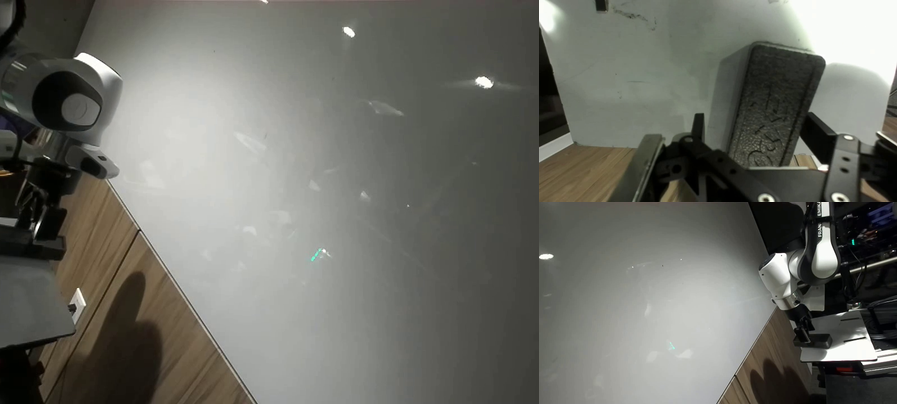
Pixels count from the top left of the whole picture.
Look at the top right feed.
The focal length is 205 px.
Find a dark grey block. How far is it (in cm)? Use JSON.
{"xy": [776, 92], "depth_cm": 14.8}
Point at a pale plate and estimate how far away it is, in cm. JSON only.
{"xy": [650, 65], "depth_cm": 18.6}
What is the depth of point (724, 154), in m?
0.096
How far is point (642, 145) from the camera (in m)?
0.109
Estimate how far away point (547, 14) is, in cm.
19.1
